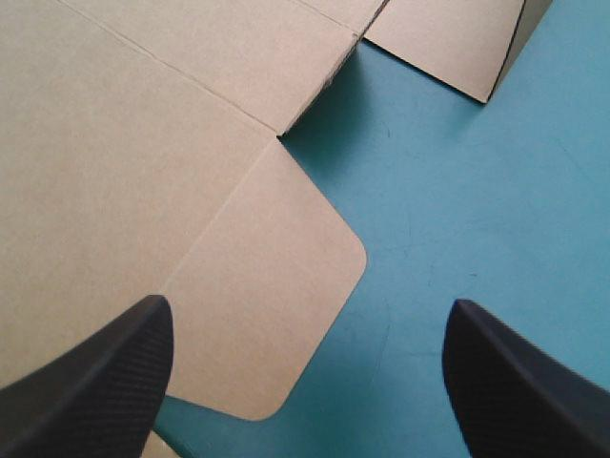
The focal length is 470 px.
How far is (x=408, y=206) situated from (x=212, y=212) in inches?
5.02

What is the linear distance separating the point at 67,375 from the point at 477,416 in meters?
0.08

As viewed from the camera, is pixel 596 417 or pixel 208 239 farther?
pixel 208 239

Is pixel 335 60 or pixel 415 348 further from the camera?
pixel 335 60

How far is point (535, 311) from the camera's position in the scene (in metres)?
0.28

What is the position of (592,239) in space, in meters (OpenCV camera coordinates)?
(0.178, 0.020, 0.294)

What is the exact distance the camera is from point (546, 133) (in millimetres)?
316

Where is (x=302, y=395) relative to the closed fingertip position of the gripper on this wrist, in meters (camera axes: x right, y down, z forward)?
(-0.002, 0.076, 0.150)

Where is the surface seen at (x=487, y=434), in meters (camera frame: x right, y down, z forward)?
(0.038, 0.047, 0.098)

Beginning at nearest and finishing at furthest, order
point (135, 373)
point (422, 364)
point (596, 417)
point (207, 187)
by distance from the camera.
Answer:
point (596, 417) → point (135, 373) → point (422, 364) → point (207, 187)

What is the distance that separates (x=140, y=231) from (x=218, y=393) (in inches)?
4.41

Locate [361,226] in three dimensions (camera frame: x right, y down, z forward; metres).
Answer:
(0.037, 0.013, 0.301)

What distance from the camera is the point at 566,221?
0.977 feet

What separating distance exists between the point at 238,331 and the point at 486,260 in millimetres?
158

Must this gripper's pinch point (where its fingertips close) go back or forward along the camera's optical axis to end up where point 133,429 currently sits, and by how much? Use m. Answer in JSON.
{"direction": "back", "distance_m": 0.023}

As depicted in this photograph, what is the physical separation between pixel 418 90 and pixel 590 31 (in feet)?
0.43

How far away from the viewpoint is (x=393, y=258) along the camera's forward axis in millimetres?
294

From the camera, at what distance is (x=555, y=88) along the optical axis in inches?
12.83

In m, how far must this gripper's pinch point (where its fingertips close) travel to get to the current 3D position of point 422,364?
0.18

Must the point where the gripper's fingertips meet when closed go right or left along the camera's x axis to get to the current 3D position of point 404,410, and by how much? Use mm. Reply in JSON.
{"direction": "right", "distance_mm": 55}

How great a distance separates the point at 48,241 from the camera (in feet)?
1.00

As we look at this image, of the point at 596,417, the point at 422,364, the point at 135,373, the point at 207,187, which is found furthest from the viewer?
the point at 207,187

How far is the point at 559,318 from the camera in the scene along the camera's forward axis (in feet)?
0.92

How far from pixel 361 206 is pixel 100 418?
0.24 metres

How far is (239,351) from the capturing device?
0.28 m

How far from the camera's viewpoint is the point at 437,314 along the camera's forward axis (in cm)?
28.3

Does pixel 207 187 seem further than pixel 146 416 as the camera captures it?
Yes
